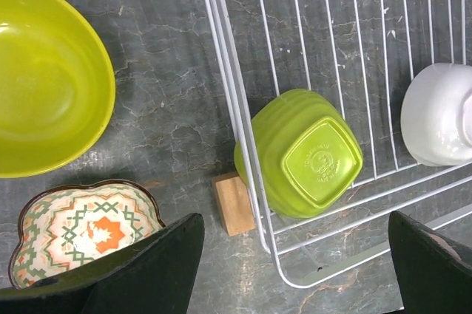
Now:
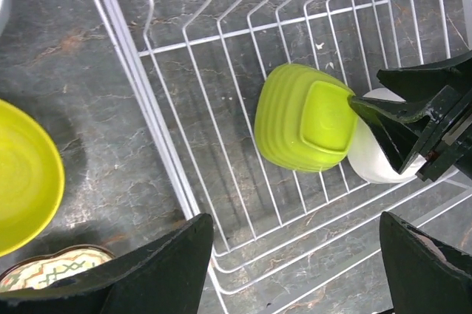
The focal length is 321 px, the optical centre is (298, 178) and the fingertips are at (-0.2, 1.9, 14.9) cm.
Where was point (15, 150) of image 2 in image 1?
[62, 67]
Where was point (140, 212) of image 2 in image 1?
[180, 159]
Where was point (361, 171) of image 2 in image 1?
[415, 149]
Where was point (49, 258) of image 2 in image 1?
[85, 188]
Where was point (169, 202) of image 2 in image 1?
[212, 153]
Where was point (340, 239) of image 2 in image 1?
[378, 221]
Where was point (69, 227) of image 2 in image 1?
[105, 164]
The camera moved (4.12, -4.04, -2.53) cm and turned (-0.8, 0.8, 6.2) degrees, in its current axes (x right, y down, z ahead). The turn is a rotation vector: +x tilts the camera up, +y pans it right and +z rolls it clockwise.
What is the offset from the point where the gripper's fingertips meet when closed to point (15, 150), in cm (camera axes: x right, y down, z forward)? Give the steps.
In image 1: (62, 67)
Lens distortion: small
With the camera's turn undone = (62, 67) rotated by (0.8, -0.8, -6.2) degrees = (43, 88)
Parallax in y = 88 - 150 = -62 px
Pixels from centre = 88 - 178 = -90 px
Depth = (focal length * move down - pixels from centre * move ahead) / parallax = (321 * (-4.04) - (-90) * (-2.53)) / (-62) = (-1296.84 - 227.7) / (-62) = -1524.54 / (-62) = 24.6 cm
Right of the camera ~ -22.0 cm
Down from the camera ~ -2.2 cm
Offset = (right, down, depth) - fingertips = (-22.0, -2.2, 24.6) - (-0.2, 1.9, 14.9) = (-21.8, -4.1, 9.7) cm
Would the fingertips close on that exact spot? no
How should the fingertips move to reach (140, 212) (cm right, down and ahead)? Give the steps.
In image 1: (180, 159)
Lens distortion: small
With the camera's turn undone = (180, 159) rotated by (0.8, -0.8, -6.2) degrees = (173, 168)
Parallax in y = 168 - 212 = -44 px
Pixels from centre = 168 - 178 = -10 px
Depth = (focal length * move down - pixels from centre * move ahead) / parallax = (321 * (-4.04) - (-10) * (-2.53)) / (-44) = (-1296.84 - 25.3) / (-44) = -1322.14 / (-44) = 30.0 cm
Right of the camera ~ -15.0 cm
Down from the camera ~ 3.2 cm
Offset = (right, down, depth) - fingertips = (-15.0, 3.2, 30.0) - (-0.2, 1.9, 14.9) = (-14.8, 1.3, 15.1) cm
Would the fingertips close on that exact spot? no
